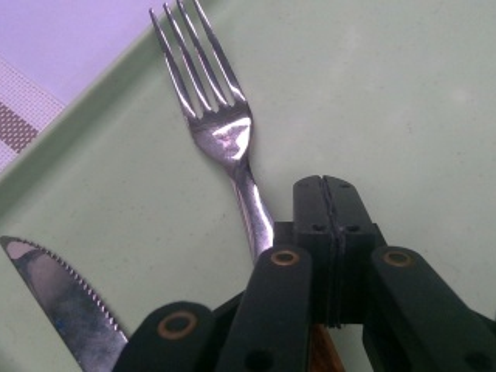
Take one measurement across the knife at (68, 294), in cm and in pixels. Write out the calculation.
True size ~ 1.5 cm
Edge pixels: (45, 310), (86, 283)
Apparent size = sqrt((86 - 45)**2 + (310 - 283)**2) = 49 px
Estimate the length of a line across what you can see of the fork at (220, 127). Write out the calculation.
True size ~ 2.3 cm
Edge pixels: (194, 138), (252, 116)
Apparent size = sqrt((252 - 194)**2 + (138 - 116)**2) = 62 px
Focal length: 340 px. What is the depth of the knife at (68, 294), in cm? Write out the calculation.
Depth = focal length * true size / apparent size = 340 * 1.5 / 49 = 10.4 cm
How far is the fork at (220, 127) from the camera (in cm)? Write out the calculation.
Depth = focal length * true size / apparent size = 340 * 2.3 / 62 = 12.6 cm
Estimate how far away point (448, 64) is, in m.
0.135
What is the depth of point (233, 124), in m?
0.128
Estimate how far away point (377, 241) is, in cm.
7.7
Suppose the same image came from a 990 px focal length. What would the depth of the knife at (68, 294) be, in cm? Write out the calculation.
Depth = focal length * true size / apparent size = 990 * 1.5 / 49 = 30.3 cm
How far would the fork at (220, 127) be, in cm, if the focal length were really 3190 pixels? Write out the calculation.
Depth = focal length * true size / apparent size = 3190 * 2.3 / 62 = 118.3 cm
